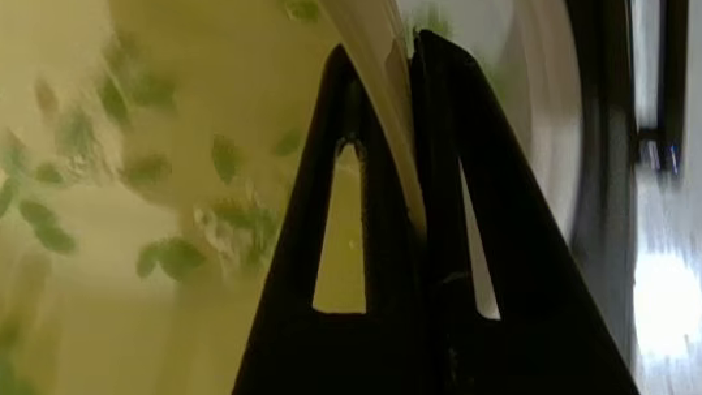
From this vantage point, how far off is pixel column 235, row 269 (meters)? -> 0.173 meters
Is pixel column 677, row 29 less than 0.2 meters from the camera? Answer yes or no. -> No
